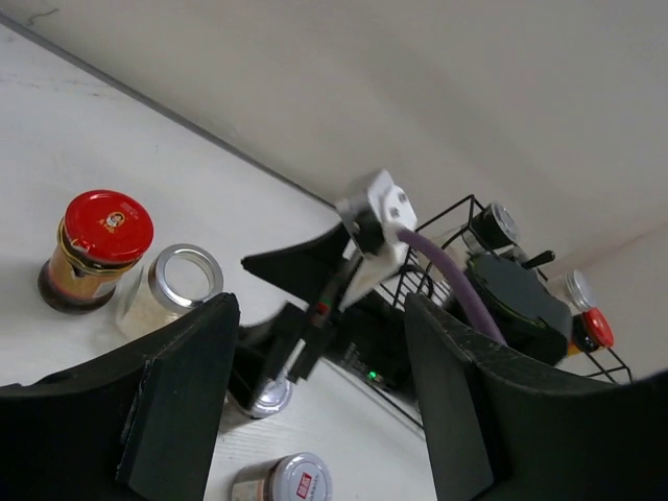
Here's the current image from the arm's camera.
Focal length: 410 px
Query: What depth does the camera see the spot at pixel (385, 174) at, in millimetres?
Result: Around 245 millimetres.
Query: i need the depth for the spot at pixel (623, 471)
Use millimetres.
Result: Around 43 millimetres.
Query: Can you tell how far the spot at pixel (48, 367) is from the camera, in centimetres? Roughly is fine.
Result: Around 37 centimetres.
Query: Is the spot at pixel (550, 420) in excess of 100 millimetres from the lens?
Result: Nope.
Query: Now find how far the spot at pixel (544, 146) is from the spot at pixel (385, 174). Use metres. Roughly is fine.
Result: Around 0.56 metres.
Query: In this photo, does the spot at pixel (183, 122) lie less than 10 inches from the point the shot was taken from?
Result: Nope.
